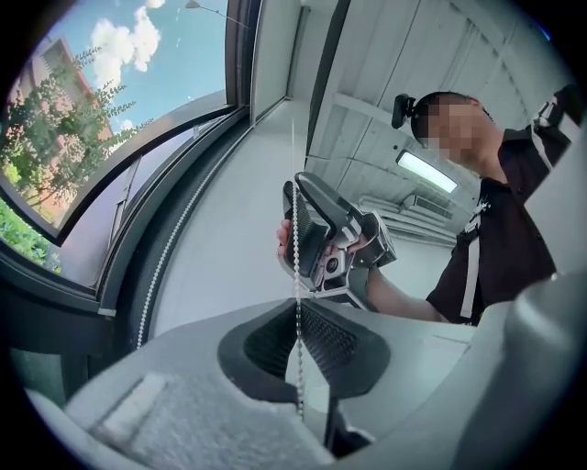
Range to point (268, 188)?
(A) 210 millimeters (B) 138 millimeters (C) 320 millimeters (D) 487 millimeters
C
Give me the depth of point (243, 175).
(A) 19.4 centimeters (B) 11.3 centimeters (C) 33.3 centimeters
C
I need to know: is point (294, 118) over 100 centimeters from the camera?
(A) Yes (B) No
B
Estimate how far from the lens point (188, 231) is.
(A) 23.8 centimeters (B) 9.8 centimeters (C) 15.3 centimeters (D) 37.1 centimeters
A
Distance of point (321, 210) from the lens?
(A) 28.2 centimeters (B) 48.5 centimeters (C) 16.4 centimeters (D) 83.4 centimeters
C
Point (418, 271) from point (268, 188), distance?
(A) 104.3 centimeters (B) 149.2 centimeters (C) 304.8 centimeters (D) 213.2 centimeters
C
